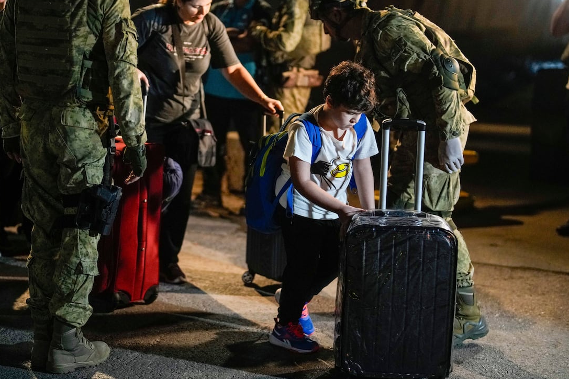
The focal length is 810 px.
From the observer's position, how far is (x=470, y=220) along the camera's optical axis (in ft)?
23.1

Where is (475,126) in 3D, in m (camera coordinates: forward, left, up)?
(12.67, -2.91, 0.96)

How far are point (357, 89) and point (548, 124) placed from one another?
17.4 ft

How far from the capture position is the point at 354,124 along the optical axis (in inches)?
148

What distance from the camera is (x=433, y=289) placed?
3.45m

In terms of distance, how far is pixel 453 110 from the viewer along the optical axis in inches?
153

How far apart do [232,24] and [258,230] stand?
3071mm

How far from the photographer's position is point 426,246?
3414 millimetres

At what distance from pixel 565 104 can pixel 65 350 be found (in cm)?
480

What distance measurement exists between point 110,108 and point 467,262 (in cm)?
191

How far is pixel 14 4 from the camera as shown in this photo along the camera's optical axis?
3.51m

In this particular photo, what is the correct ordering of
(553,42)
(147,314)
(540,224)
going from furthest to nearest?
(553,42) → (540,224) → (147,314)

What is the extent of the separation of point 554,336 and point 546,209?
3.17m

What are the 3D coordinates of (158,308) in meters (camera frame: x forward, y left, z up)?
(4.61, 0.71, -0.68)

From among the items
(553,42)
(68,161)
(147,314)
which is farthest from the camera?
(553,42)

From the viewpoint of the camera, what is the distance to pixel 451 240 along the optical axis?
3.41 metres

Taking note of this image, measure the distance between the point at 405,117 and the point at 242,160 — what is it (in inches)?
144

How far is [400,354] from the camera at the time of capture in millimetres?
3527

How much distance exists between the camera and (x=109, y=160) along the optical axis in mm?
3644

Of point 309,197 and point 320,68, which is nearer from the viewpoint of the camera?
point 309,197

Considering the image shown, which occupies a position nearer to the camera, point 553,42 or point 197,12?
point 197,12

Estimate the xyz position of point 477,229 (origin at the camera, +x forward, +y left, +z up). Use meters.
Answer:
(6.76, -1.57, -0.32)
